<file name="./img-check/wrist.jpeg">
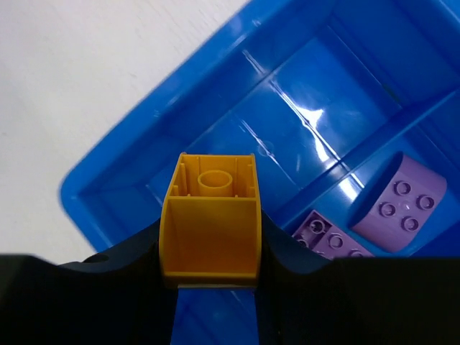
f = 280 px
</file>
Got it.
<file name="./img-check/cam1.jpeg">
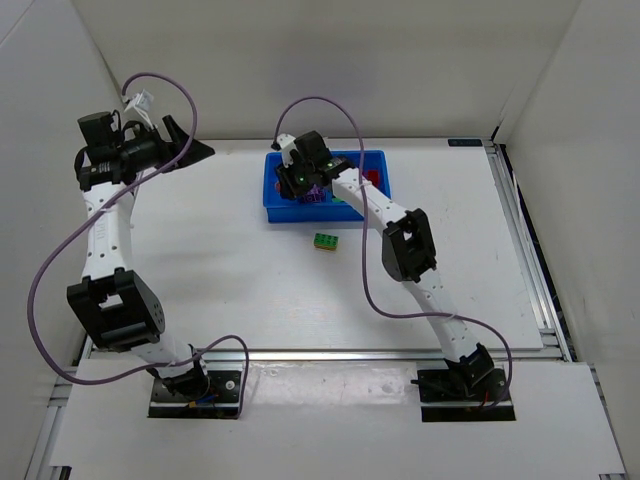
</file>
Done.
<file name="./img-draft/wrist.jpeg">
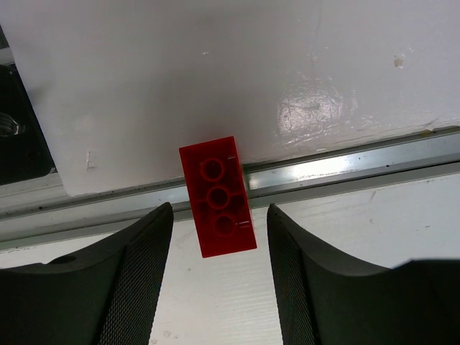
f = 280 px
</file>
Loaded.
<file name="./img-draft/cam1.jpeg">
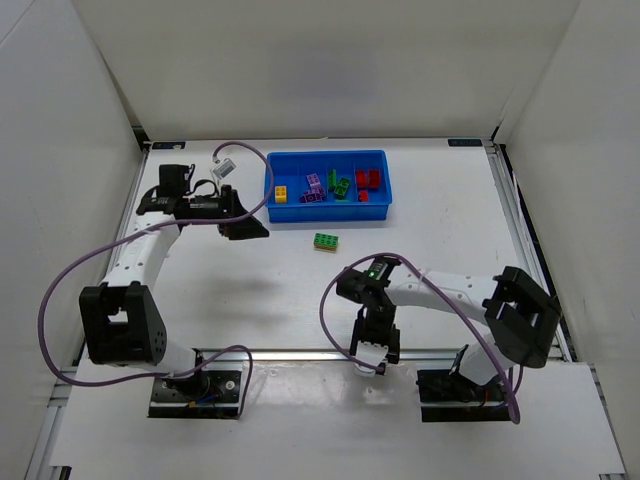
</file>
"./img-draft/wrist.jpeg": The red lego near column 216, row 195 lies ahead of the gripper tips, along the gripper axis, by 1 cm.
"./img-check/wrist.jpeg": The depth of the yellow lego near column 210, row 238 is 10 cm.
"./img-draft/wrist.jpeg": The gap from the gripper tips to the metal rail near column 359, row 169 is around 10 cm.
